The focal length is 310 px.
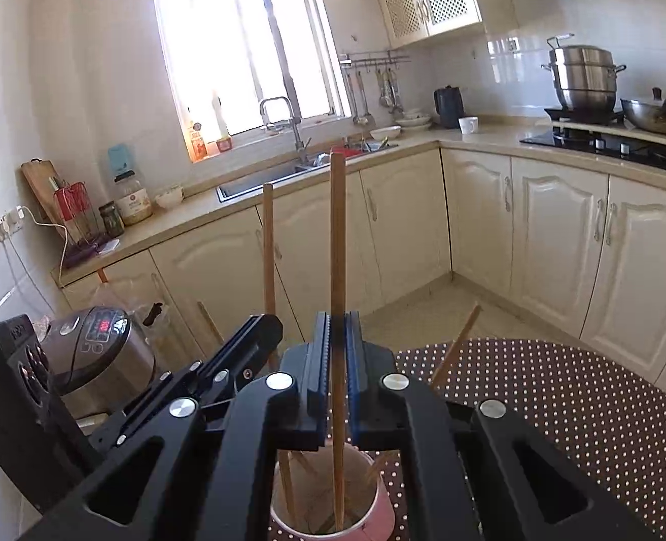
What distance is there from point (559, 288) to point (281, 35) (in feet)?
6.282

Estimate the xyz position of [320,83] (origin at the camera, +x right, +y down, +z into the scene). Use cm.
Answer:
(-7.7, -111.3, 163.7)

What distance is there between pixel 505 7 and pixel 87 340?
6.594ft

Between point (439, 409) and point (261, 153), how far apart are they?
1660mm

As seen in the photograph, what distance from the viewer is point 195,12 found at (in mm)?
1155

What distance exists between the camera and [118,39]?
973 millimetres

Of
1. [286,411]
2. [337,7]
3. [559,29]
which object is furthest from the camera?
[337,7]

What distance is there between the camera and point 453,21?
1075 millimetres

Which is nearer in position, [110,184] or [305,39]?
[110,184]

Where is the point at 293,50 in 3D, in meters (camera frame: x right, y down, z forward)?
(-0.239, -1.278, 1.495)

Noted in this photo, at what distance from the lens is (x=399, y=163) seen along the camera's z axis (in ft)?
4.085

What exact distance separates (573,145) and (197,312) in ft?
5.025

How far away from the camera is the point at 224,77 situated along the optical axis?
4.593 feet

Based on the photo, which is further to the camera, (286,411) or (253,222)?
(253,222)

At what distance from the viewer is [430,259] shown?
59.38 inches

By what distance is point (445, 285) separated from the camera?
160.1 cm

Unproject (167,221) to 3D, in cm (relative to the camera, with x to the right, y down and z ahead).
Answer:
(-65.3, -18.2, 109.6)

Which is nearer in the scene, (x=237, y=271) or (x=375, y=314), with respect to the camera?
(x=237, y=271)

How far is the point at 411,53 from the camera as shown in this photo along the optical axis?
1.610 meters

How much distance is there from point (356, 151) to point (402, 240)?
1.518ft

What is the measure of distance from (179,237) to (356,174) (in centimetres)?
71.3

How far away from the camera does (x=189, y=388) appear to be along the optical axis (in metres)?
0.141

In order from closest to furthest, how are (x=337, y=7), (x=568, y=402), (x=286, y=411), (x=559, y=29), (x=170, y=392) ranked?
(x=286, y=411) → (x=170, y=392) → (x=568, y=402) → (x=559, y=29) → (x=337, y=7)
